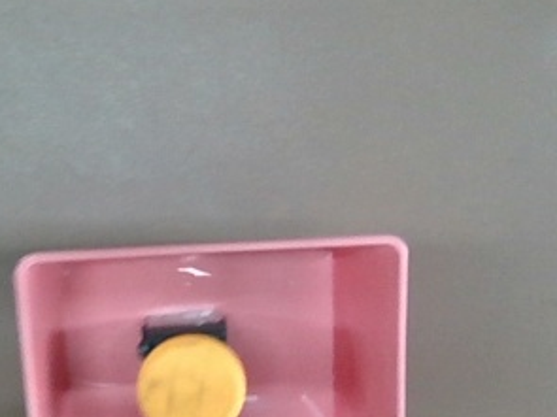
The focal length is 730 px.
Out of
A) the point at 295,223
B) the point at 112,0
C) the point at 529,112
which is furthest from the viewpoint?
the point at 529,112

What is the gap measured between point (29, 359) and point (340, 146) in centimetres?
17.3

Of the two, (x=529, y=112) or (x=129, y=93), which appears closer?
(x=129, y=93)

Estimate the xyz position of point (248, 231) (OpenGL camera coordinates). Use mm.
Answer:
(-15, -11, -341)

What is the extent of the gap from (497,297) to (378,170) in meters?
0.086

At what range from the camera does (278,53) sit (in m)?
0.340

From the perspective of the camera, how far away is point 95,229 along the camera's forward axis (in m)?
0.325

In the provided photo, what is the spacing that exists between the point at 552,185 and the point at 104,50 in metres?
0.219

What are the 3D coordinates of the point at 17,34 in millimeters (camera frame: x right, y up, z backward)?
(-113, 76, -315)

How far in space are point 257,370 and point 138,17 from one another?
0.170 meters

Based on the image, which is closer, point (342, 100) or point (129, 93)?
point (129, 93)

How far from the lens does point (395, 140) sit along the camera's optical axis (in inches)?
13.93

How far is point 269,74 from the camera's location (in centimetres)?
34.0

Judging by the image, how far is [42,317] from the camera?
27.9cm

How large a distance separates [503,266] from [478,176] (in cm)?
4.6

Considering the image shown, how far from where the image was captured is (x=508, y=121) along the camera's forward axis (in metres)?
0.365

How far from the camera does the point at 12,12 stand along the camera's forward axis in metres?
0.314

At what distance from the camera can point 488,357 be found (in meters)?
0.370

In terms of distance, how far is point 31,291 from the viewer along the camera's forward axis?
0.852 ft

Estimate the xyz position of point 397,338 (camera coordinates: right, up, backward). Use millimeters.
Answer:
(45, -50, -285)

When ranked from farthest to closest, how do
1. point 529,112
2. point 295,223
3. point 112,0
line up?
point 529,112 → point 295,223 → point 112,0

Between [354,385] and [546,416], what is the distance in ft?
0.374

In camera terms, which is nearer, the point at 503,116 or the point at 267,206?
the point at 267,206
